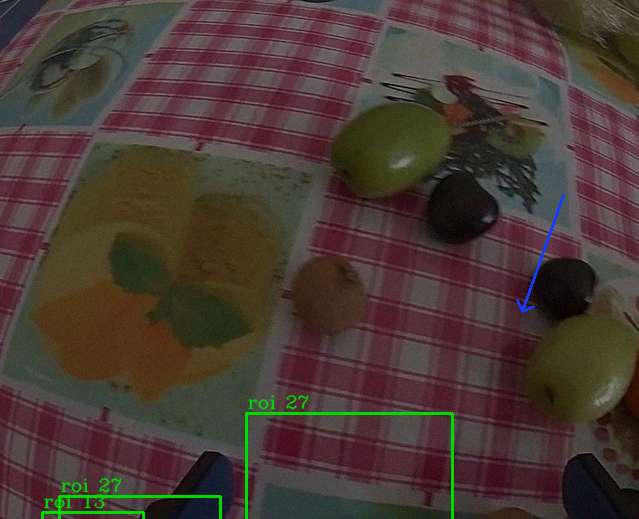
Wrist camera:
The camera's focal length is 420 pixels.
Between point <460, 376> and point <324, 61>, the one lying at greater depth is point <324, 61>.
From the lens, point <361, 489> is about 0.128m away.
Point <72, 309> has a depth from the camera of 0.152m.
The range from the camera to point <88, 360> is 0.144m.
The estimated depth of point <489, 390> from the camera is 0.145m.
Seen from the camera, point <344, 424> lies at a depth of 0.138m.
